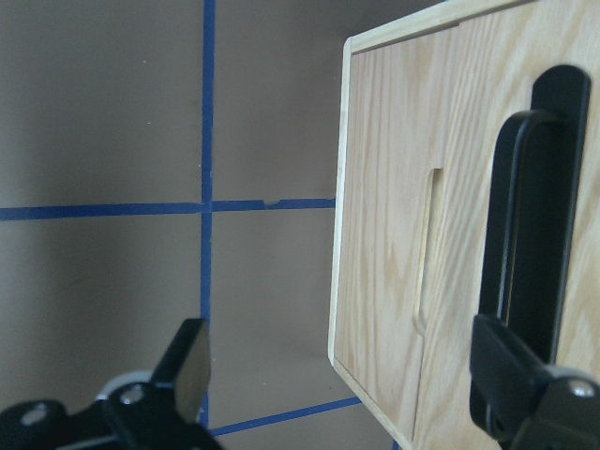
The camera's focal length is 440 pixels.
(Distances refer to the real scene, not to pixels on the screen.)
Prompt: How far are the spot at pixel x=527, y=18 and the spot at pixel x=224, y=317 from each other?
Response: Somewhere around 13.6 inches.

Prompt: Checking: how far is the spot at pixel x=485, y=124 from the spot at pixel x=381, y=95?
Response: Just about 5.0 inches.

Prompt: How far back from the lens is the spot at pixel x=527, y=18?
Response: Around 8.9 inches.

Prompt: Calculate the distance from the spot at pixel x=341, y=241 to the spot at pixel x=355, y=330.
Response: Just about 3.5 inches.

Prompt: What is the depth value of the spot at pixel x=223, y=16?
Response: 14.5 inches or so.

Prompt: Could you check which is nearer to the camera, the spot at pixel x=224, y=317 or the spot at pixel x=485, y=124?
Response: The spot at pixel x=485, y=124, I think.

Prompt: Check whether the spot at pixel x=381, y=95 lies at a greater depth than the spot at pixel x=341, y=241. True or false?
Response: false

